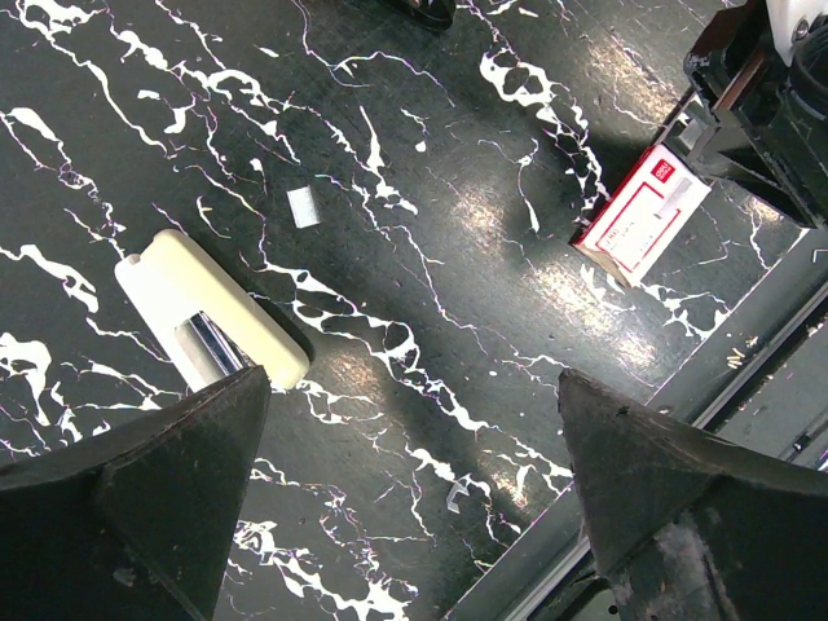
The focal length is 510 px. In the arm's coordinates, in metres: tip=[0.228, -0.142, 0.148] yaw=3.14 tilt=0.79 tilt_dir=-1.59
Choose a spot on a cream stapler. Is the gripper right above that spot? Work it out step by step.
Cream stapler: at (211, 329)
Where the gripper would land: (407, 330)
Gap right in the picture ≈ -0.102 m
Gap up in the picture ≈ 0.001 m
Picture right, in the arm's axes = (cos(yaw), sin(yaw)) = (cos(3.14), sin(3.14)) = (-1.000, 0.002)
Picture up, in the arm's axes = (-sin(yaw), cos(yaw)) = (-0.002, -1.000)
Move = gap right × picture right + gap up × picture up = -0.102 × (-1.000, 0.002) + 0.001 × (-0.002, -1.000) = (0.102, -0.001) m
Target = tip + move = (0.228, -0.142) + (0.102, -0.001) = (0.330, -0.143) m
Length of the move = √(0.102² + (-0.001)²) = 0.102 m
Lined up (within 0.02 m)? 0.102 ≥ 0.02, so no
